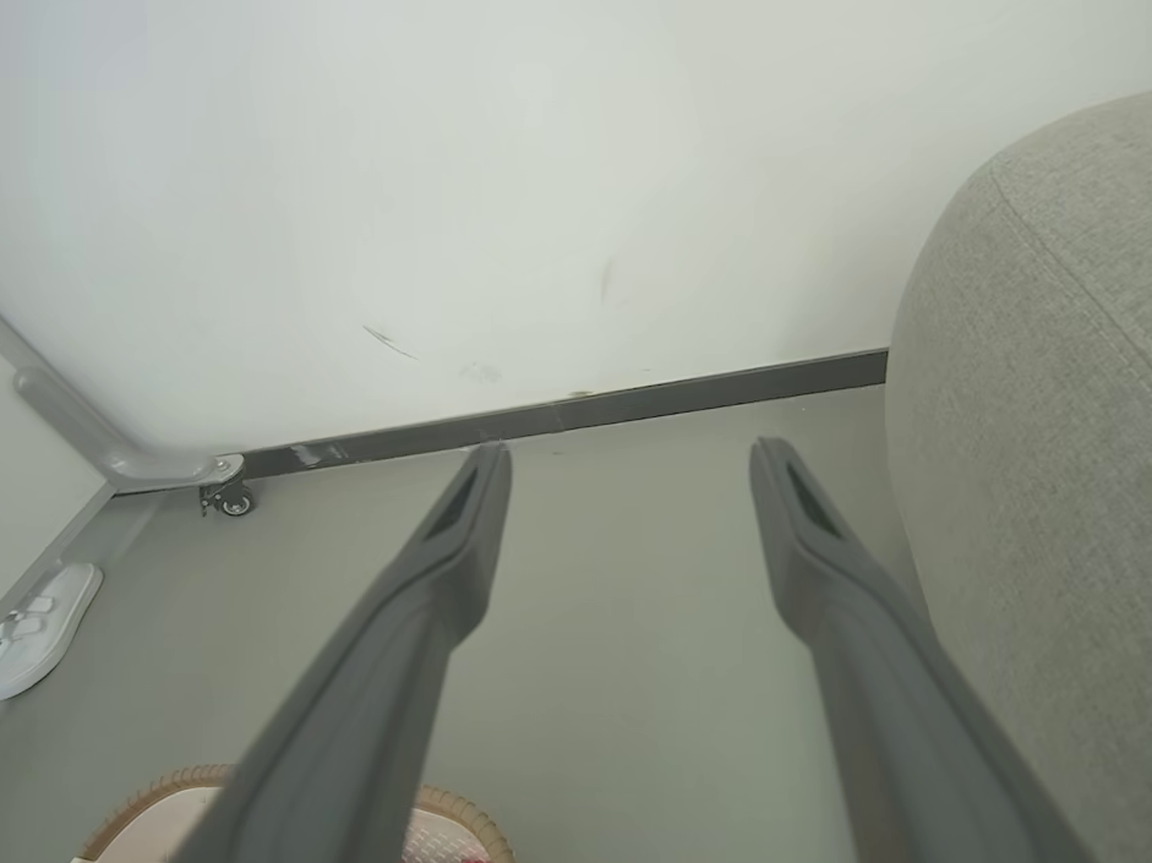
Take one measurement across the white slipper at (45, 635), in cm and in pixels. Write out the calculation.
True size ≈ 7.5 cm
Endpoints: (17, 609), (64, 653)
Size in the image = √((64 − 17)² + (653 − 609)²) = 64 px
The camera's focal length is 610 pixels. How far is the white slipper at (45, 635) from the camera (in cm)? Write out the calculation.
Depth = focal length × true size / size in the image = 610 × 7.5 / 64 = 71.5 cm
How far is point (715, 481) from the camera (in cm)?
61.8
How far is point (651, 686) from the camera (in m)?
0.48
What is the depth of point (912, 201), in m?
0.51
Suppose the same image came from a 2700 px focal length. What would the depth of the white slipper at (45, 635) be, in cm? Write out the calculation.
Depth = focal length × true size / size in the image = 2700 × 7.5 / 64 = 316.4 cm
